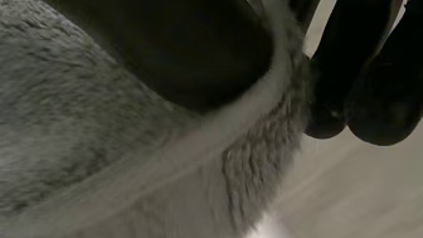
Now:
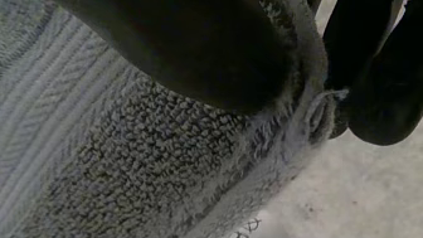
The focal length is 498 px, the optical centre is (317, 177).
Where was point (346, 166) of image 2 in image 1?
out of view
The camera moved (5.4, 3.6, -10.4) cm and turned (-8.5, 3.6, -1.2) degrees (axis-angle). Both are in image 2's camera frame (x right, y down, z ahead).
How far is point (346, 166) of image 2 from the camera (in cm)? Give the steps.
In image 1: out of view, so can't triangulate
Depth ≈ 70.4 cm
